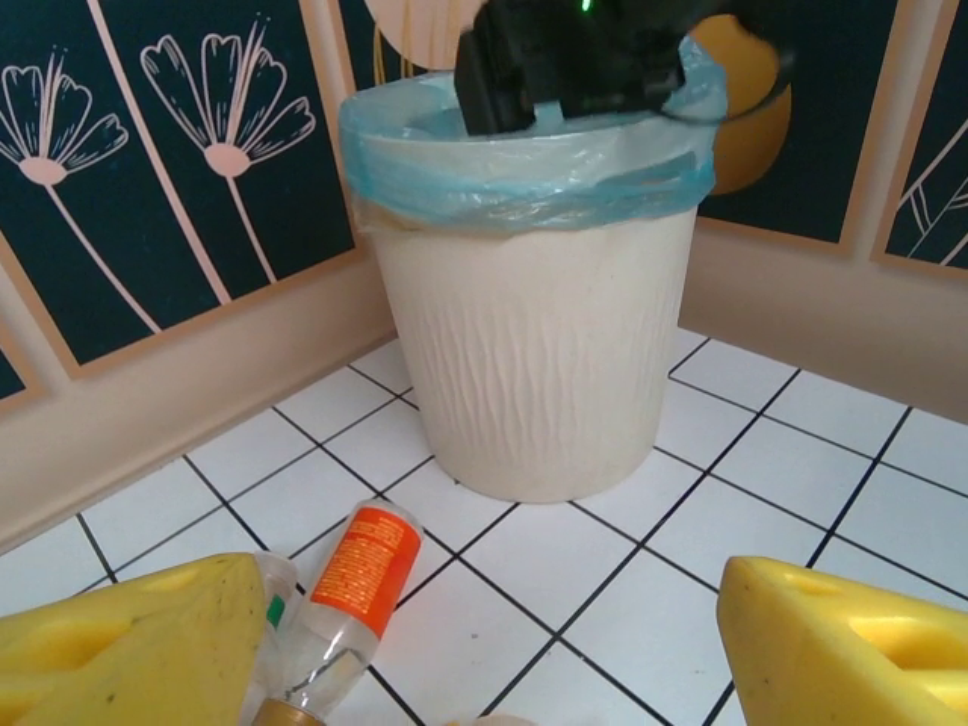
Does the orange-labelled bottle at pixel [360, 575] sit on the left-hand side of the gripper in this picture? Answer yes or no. yes
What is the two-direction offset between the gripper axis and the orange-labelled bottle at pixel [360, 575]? You'd move 0.08 metres left and 0.22 metres down.
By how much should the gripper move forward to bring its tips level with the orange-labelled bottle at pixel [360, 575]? 0.22 metres ahead.
